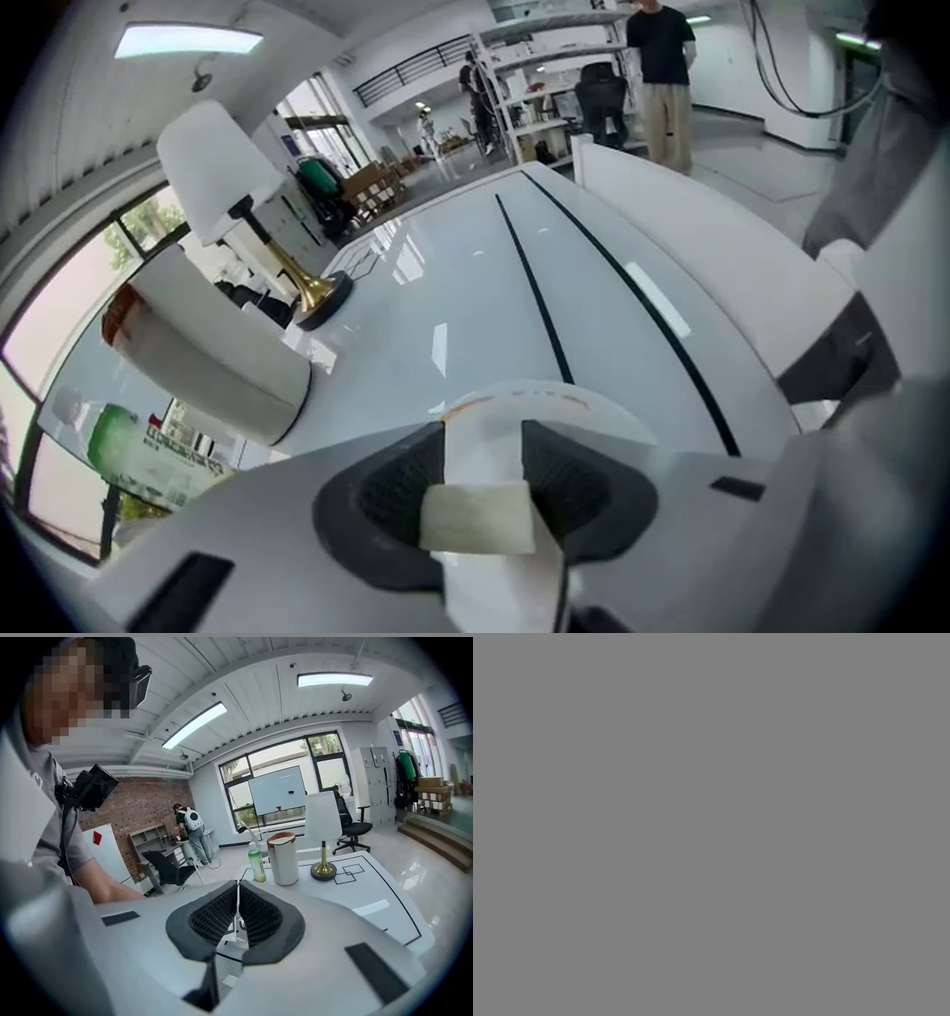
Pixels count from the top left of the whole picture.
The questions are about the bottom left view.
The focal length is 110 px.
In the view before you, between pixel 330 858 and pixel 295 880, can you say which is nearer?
pixel 295 880

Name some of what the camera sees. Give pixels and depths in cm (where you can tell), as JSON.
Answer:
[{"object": "brick wall", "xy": [140, 815], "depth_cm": 197.0}, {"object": "white worktop", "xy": [369, 877]}]

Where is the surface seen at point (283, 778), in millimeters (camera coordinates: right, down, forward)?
(972, -983, 2206)

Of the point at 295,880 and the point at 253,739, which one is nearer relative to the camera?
the point at 295,880

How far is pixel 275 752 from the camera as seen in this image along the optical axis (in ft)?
8.72

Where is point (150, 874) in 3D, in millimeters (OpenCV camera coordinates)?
(-1654, 950, 1694)

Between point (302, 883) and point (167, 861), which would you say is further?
point (167, 861)

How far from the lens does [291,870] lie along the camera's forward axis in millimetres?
441

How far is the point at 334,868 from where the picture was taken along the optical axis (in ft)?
1.33

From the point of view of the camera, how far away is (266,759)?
2.80m

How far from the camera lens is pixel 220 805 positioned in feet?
10.89

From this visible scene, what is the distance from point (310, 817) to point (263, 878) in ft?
1.18

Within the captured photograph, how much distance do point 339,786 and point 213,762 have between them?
329.1 cm

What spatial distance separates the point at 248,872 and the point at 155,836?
245.8 cm

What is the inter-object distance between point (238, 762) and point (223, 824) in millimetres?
1903

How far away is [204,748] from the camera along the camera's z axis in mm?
2540

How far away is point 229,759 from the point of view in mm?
3055

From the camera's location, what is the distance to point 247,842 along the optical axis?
3.33 meters
